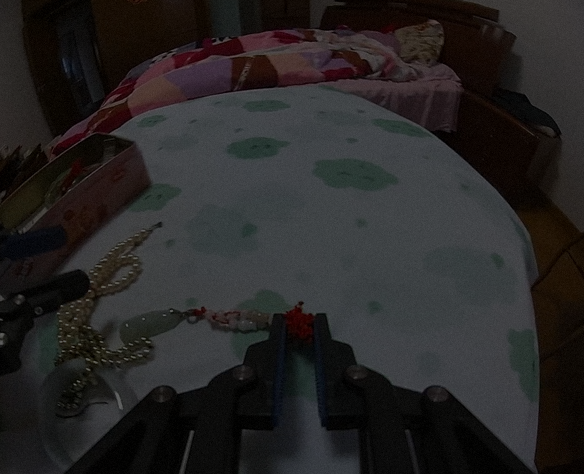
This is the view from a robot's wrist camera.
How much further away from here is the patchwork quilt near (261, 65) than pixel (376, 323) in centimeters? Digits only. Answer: 73.3
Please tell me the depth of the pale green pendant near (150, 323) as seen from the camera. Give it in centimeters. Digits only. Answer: 13.1
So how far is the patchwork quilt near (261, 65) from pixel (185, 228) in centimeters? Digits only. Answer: 93.8
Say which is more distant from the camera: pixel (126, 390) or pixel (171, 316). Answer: pixel (171, 316)
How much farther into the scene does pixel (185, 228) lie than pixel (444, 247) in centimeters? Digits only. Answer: 3.5
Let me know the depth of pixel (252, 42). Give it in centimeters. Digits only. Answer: 100.8
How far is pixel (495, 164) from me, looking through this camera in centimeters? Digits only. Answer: 102.6
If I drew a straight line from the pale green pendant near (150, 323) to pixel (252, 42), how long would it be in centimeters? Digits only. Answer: 133.0
